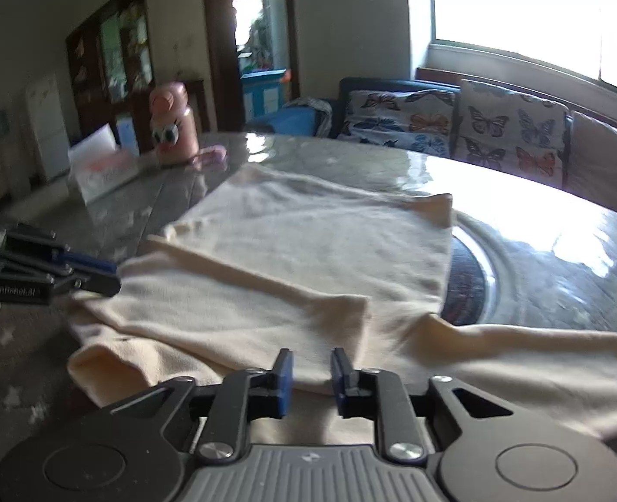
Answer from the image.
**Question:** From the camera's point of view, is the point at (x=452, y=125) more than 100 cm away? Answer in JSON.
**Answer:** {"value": true}

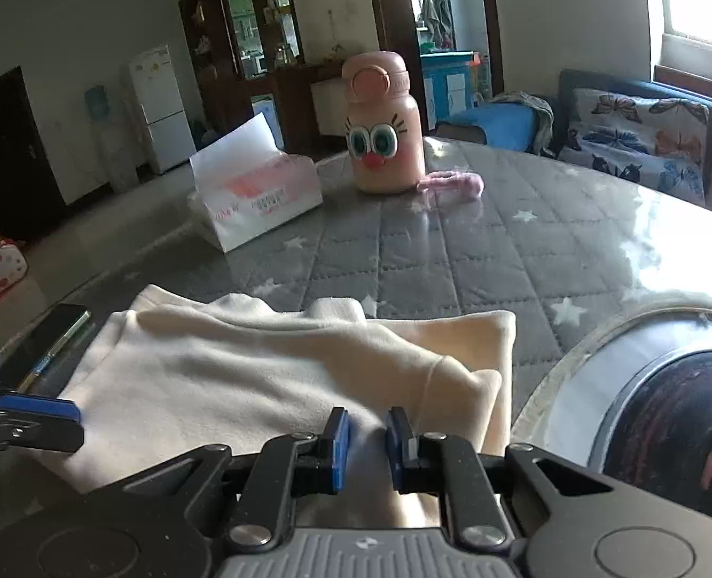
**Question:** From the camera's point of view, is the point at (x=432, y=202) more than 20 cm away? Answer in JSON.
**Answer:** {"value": true}

